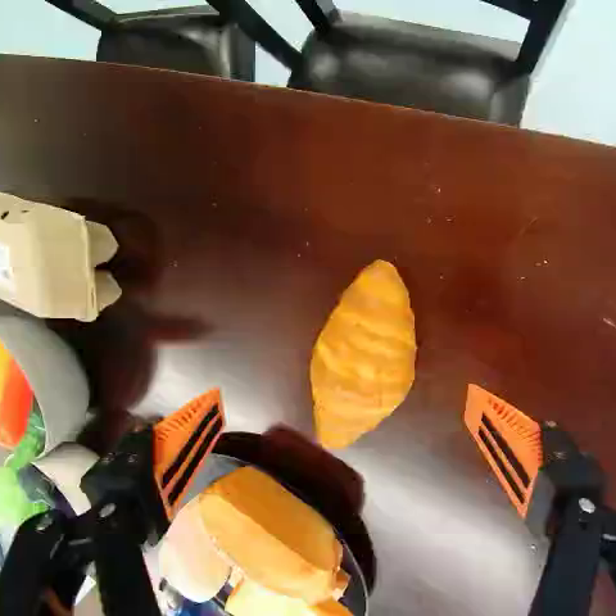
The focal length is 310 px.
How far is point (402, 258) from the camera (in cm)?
20.3
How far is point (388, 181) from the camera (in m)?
0.193
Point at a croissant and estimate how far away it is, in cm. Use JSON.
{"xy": [365, 353], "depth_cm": 18.6}
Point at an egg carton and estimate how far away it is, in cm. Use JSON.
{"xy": [39, 257], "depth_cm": 24.0}
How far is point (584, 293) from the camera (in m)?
0.173
